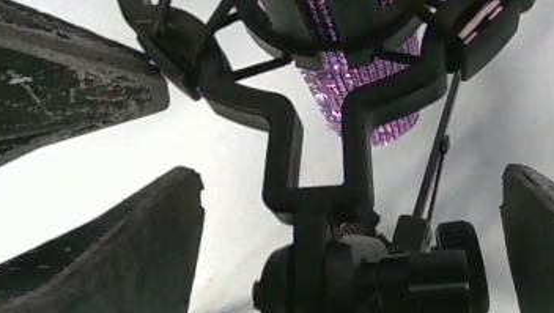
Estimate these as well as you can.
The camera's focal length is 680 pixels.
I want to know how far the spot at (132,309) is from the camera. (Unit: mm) approximately 108 millimetres
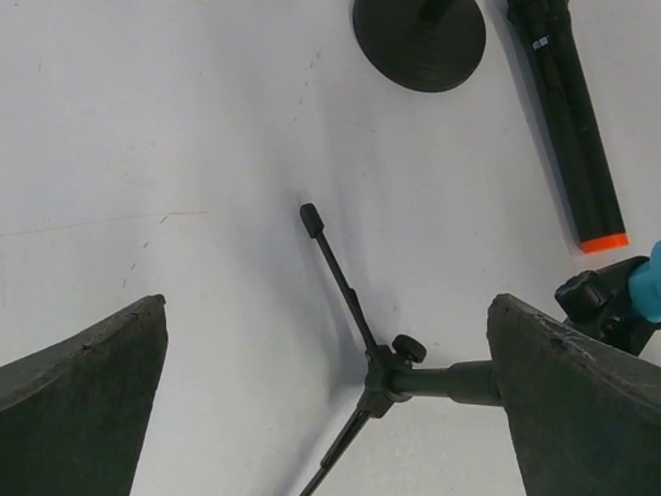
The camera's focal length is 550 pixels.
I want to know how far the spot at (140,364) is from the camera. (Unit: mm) approximately 130 millimetres
